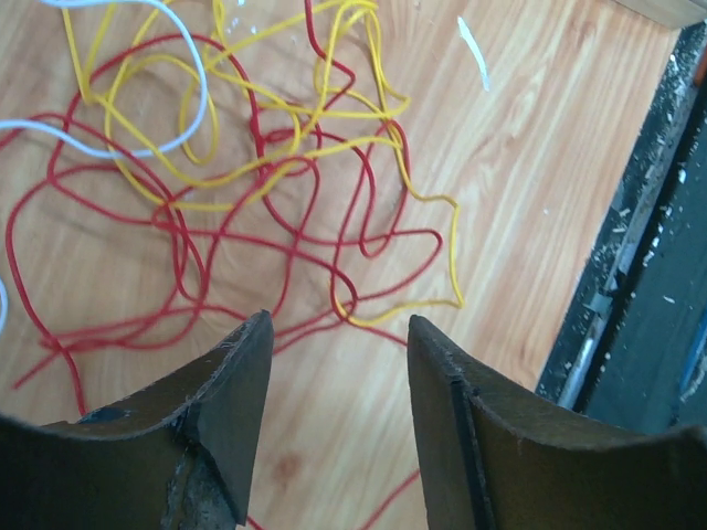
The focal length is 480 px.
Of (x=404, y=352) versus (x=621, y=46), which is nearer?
(x=404, y=352)

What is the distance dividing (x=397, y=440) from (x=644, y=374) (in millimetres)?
158

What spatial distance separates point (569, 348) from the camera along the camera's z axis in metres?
0.269

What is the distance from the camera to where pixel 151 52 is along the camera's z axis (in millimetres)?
175

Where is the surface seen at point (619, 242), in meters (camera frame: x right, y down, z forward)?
(0.152, -0.013, 0.275)

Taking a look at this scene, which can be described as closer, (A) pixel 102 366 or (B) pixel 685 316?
(A) pixel 102 366

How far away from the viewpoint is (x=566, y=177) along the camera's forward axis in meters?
0.249

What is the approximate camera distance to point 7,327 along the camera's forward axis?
0.167 m

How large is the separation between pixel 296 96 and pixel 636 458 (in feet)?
0.601

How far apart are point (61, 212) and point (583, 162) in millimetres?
244

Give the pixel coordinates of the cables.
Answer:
[239, 205]

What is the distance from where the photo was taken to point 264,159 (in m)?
0.183

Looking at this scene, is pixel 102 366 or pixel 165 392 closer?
pixel 165 392

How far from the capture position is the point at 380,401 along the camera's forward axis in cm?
22.4

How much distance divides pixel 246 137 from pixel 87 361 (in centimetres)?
10.6

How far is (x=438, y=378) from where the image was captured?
0.103 meters

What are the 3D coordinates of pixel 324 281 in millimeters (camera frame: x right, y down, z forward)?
(-13, 7, 208)

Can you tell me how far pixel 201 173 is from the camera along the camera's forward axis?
0.608ft
